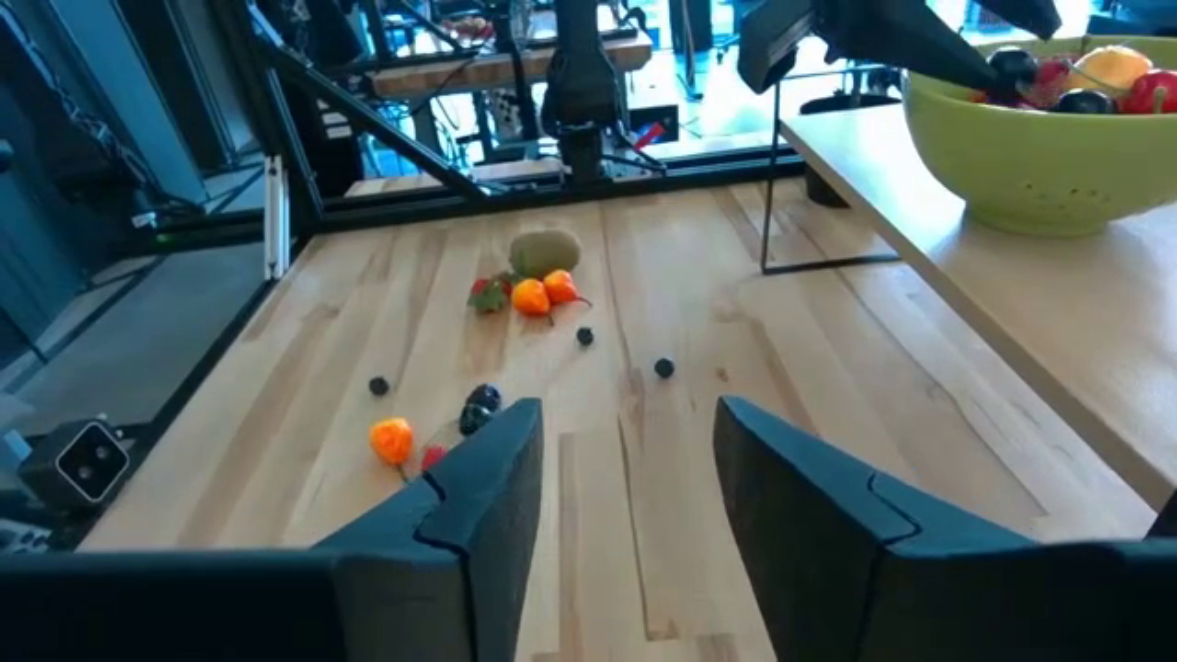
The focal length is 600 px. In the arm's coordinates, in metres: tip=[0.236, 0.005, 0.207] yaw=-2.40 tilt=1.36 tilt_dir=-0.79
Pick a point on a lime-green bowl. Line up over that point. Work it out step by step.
Lime-green bowl: at (1052, 173)
Going straight down, the gripper lands: below the picture
Error right in the picture ≈ 0.180 m
Error up in the picture ≈ 0.163 m
Picture right, in the arm's axes = (cos(yaw), sin(yaw)) = (cos(-2.40), sin(-2.40)) = (-0.737, -0.675)
Picture up, in the arm's axes = (-sin(yaw), cos(yaw)) = (0.675, -0.737)
Move = error right · picture right + error up · picture up = 0.180 · (-0.737, -0.675) + 0.163 · (0.675, -0.737) = (-0.023, -0.242) m
New position = tip + move = (0.236, 0.005) + (-0.023, -0.242) = (0.213, -0.237) m
Length of the move = √((-0.023)² + (-0.242)²) = 0.243 m
Already lined up (within 0.02 m)? 0.243 ≥ 0.02, so no
